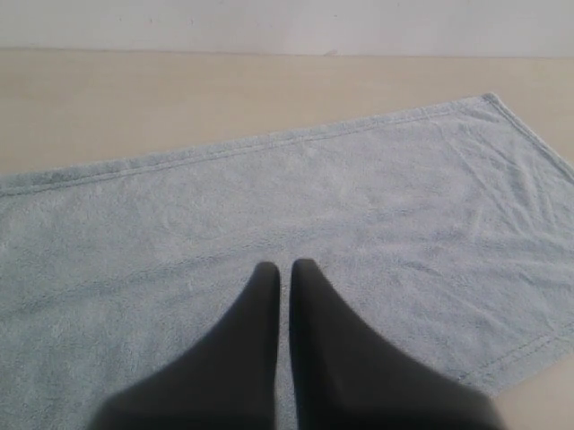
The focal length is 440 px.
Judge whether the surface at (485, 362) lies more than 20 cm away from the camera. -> yes
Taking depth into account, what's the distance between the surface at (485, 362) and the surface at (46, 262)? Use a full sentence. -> The segment joining the surface at (485, 362) and the surface at (46, 262) has a length of 39.5 cm.
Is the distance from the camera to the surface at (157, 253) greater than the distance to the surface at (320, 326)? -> yes
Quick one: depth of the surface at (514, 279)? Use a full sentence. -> In this image, the depth of the surface at (514, 279) is roughly 47.0 cm.
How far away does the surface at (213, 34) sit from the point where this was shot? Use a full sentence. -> The surface at (213, 34) has a depth from the camera of 62.0 cm.
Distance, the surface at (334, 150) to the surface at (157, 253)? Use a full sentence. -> The 3D distance between the surface at (334, 150) and the surface at (157, 253) comes to 25.5 cm.
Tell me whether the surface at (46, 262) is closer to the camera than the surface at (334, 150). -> yes
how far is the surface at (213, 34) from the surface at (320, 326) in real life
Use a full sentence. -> The distance of the surface at (320, 326) from the surface at (213, 34) is about 60.3 cm.
